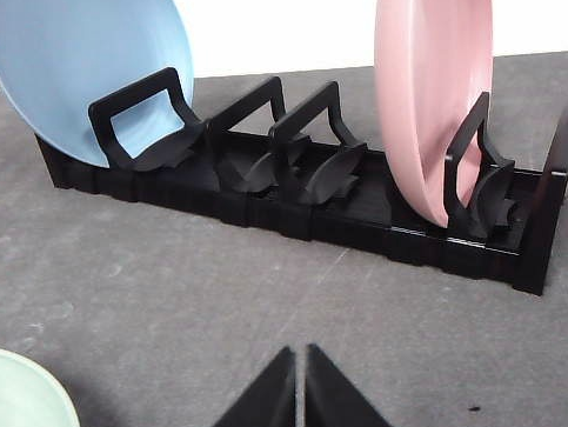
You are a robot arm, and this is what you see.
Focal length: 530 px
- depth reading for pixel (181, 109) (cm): 51
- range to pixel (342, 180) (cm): 41
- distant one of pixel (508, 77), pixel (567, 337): pixel (508, 77)
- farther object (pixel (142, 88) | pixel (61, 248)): pixel (142, 88)
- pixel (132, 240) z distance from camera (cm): 39
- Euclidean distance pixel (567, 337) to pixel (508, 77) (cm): 43
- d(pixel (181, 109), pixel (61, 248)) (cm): 18
